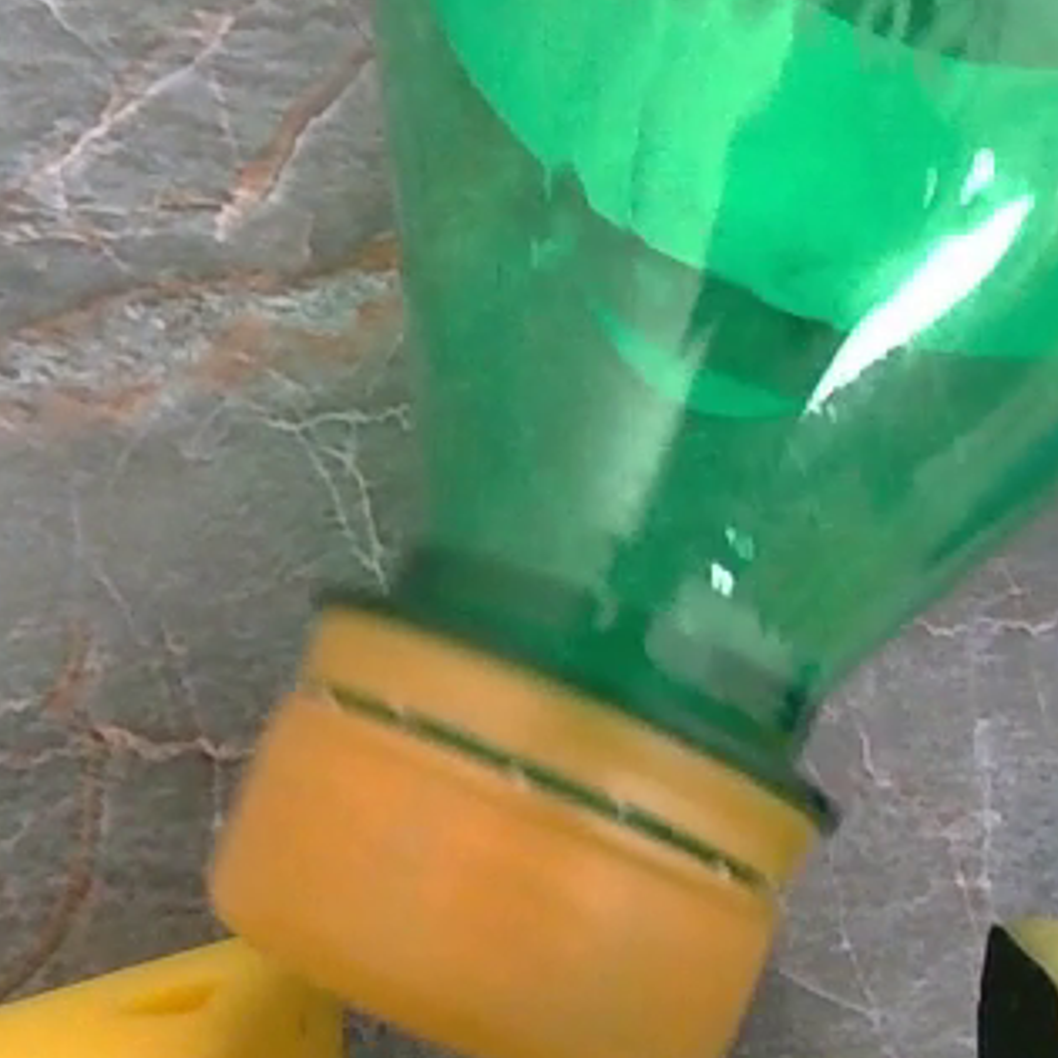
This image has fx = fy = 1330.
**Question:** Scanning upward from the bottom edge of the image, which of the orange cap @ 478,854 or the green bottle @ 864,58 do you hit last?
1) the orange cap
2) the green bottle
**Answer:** 2

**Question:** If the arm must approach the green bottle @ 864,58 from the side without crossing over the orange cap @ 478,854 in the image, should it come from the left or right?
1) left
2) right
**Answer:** 2

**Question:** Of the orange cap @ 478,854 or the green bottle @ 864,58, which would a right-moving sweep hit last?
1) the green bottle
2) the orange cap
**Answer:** 1

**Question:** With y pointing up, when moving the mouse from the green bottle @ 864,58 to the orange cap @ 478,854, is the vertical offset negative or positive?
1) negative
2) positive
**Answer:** 1

